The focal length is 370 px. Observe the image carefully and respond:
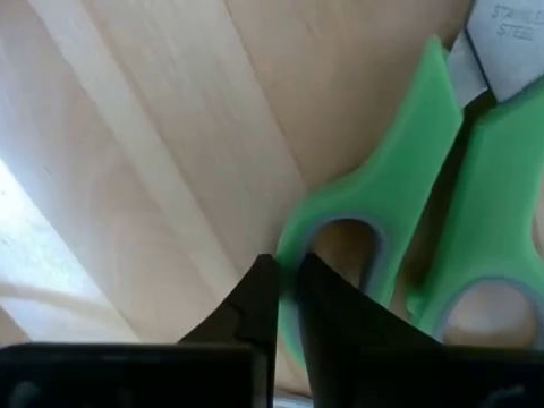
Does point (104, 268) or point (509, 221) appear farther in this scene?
point (104, 268)

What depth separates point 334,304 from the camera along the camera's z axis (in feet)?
0.239

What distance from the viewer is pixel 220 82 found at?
8.6 cm

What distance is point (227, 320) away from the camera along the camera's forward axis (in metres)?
0.064

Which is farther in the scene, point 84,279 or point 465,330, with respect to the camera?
point 84,279

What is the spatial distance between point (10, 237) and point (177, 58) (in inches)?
3.91

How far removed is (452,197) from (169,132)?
0.071 meters

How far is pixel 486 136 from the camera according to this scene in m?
0.076

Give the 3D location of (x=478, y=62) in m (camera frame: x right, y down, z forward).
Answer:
(0.039, -0.027, 0.072)

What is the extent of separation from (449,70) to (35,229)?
5.27 inches

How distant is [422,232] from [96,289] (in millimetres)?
114

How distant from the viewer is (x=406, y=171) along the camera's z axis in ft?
0.268

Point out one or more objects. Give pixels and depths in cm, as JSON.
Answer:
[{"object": "scissors", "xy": [456, 215], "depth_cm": 8.5}]

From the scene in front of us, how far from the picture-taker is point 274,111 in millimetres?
86

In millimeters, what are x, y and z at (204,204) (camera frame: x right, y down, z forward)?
(-19, 0, 104)

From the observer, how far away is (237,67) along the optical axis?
3.27 inches

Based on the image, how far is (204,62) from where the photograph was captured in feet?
0.276
